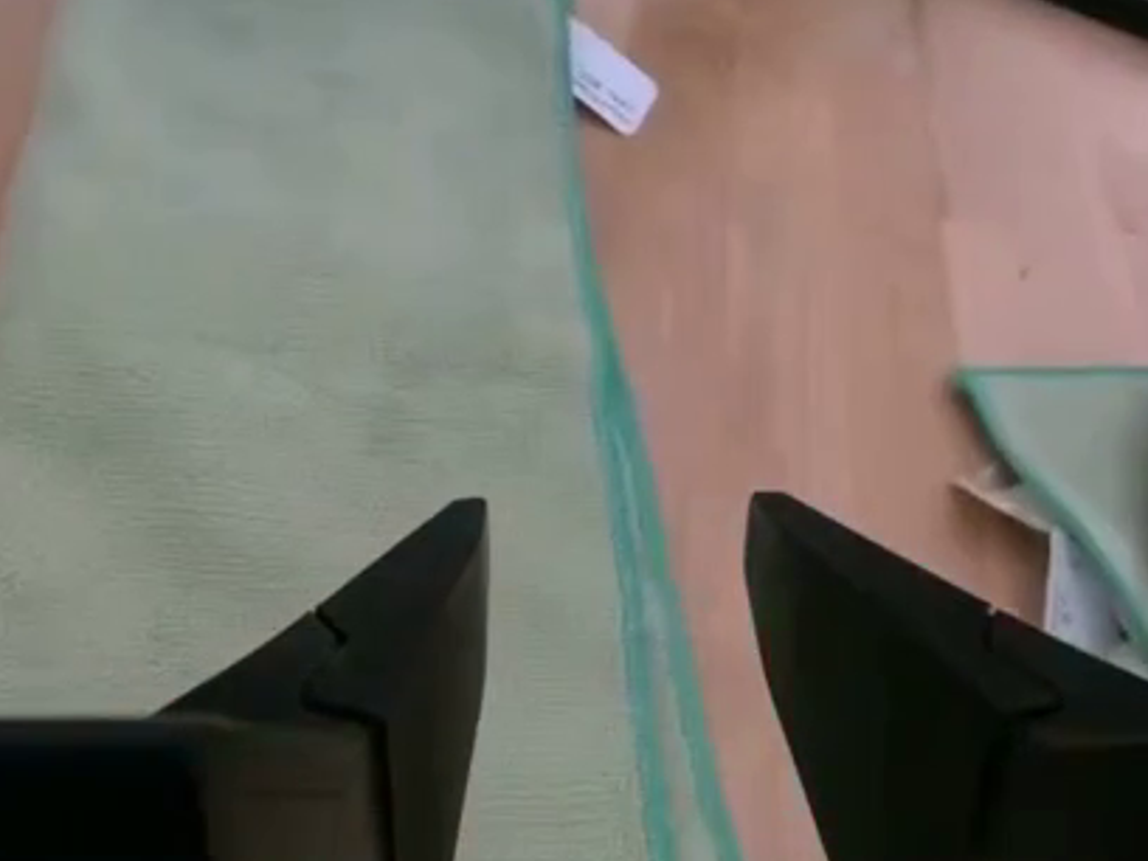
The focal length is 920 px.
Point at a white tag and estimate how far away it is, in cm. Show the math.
Position in the image: (614, 88)
Edges: (573, 53), (646, 115)
Apparent span = √((646 - 573)² + (115 - 53)²) = 96 px
Real span ≈ 3.9 cm
Distance = focal length · real span / apparent span = 920 · 3.9 / 96 = 37.4 cm
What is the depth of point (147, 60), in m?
0.30
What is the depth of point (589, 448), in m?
0.27
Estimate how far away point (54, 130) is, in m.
0.27
